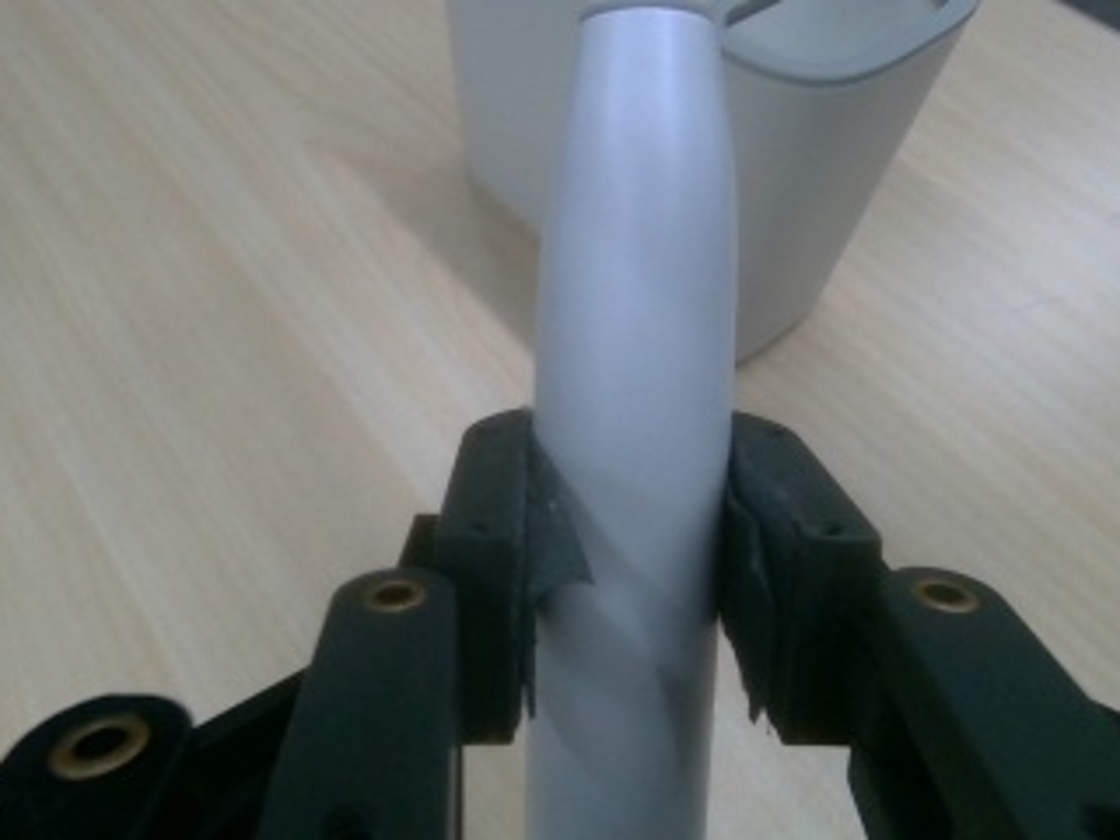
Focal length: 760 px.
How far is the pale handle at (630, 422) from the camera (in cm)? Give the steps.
True size ~ 2.3 cm
Edges: (533, 418), (729, 427)
Size in the image = sqrt((729 - 533)**2 + (427 - 418)**2) = 196 px
Distance = focal length * true size / size in the image = 760 * 2.3 / 196 = 8.9 cm
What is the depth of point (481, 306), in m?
0.269
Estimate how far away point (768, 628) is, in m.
0.078
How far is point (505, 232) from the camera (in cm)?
28.8
